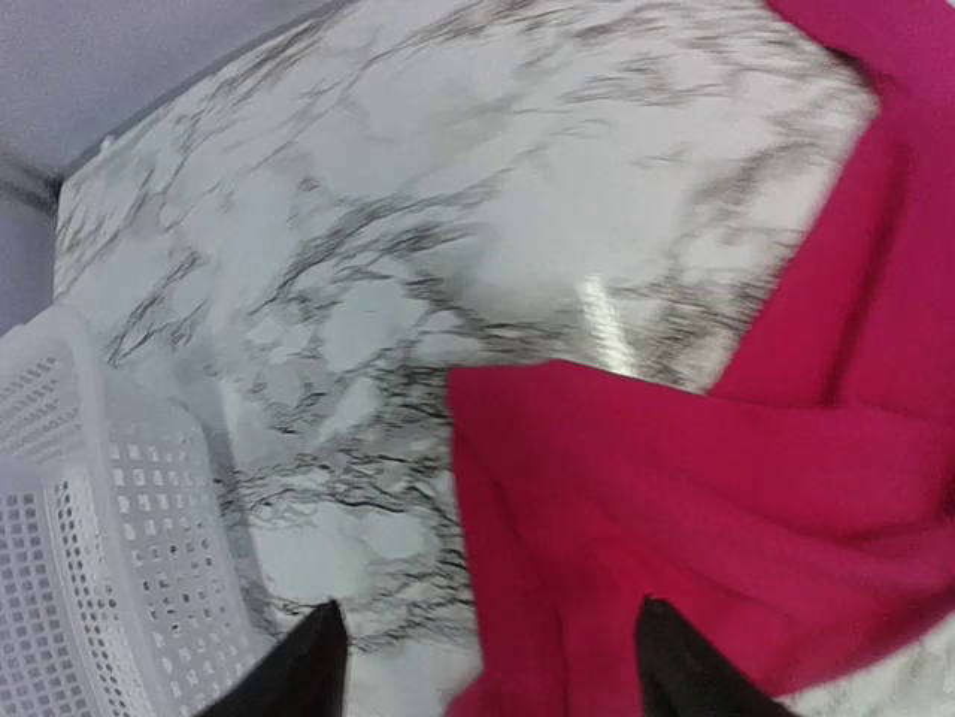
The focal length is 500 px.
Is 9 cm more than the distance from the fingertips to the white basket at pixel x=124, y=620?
no
